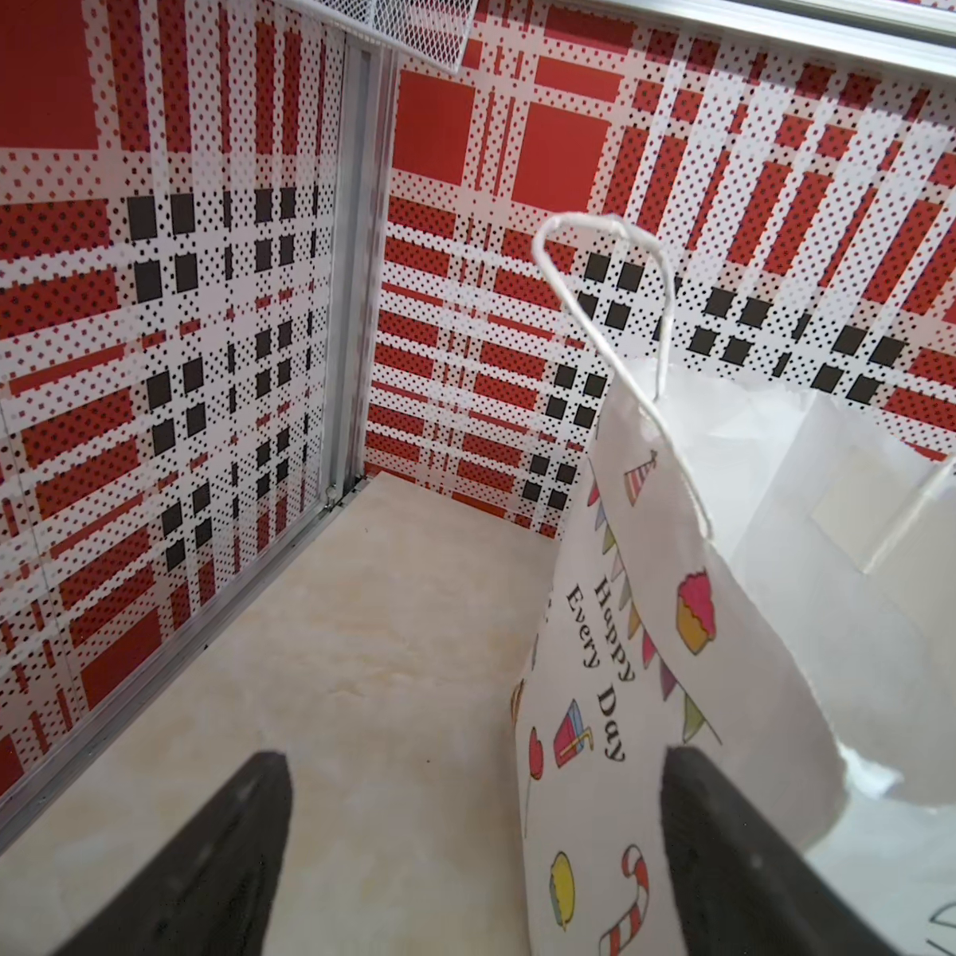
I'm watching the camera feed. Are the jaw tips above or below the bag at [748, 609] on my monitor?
Below
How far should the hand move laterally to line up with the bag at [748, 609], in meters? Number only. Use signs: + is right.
0.072
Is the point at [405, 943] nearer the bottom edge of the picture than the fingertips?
Yes
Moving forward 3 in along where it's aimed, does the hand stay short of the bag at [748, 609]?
No
